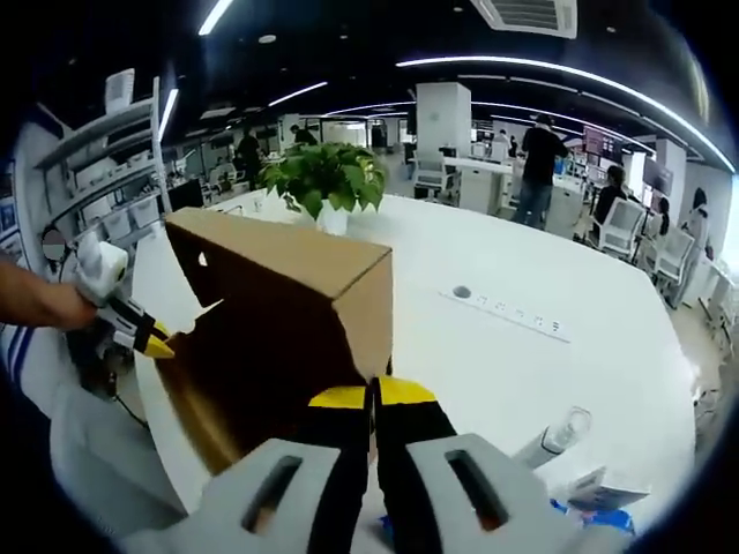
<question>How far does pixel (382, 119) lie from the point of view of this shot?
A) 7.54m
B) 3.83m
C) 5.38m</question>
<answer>C) 5.38m</answer>
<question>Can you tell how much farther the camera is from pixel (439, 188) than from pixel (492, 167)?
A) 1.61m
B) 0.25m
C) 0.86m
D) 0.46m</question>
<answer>D) 0.46m</answer>
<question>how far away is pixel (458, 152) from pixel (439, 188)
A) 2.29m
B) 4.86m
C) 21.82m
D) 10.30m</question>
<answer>A) 2.29m</answer>
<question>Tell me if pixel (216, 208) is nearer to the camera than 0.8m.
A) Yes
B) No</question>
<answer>B) No</answer>
